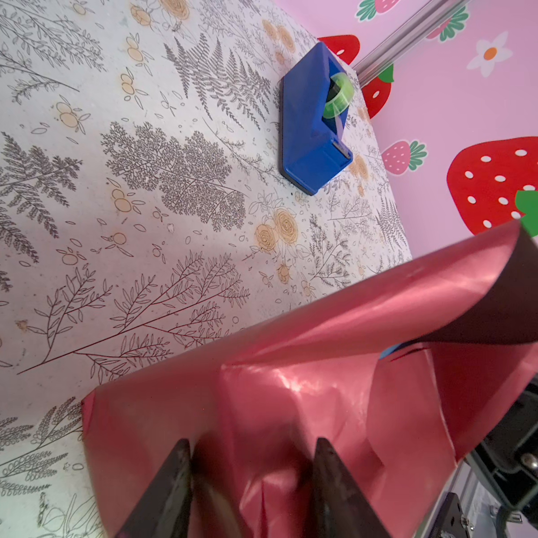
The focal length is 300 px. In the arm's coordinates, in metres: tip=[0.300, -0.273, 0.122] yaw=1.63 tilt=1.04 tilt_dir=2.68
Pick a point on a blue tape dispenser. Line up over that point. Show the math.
Blue tape dispenser: at (318, 92)
Spot straight below the gripper: (250, 457)
Error right in the picture ~ 0.147 m
Error up in the picture ~ 0.327 m
Picture right, in the arm's axes = (cos(yaw), sin(yaw)) = (cos(1.63), sin(1.63)) = (-0.059, 0.998)
Picture up, in the arm's axes = (-sin(yaw), cos(yaw)) = (-0.998, -0.059)
Move = error right * picture right + error up * picture up = 0.147 * (-0.059, 0.998) + 0.327 * (-0.998, -0.059) = (-0.335, 0.127) m
Goal = tip + move = (0.300, -0.273) + (-0.335, 0.127) = (-0.035, -0.146) m
Distance to move = sqrt((-0.335)**2 + 0.127**2) = 0.358 m
Lined up already (within 0.02 m)? 0.358 >= 0.02, so no
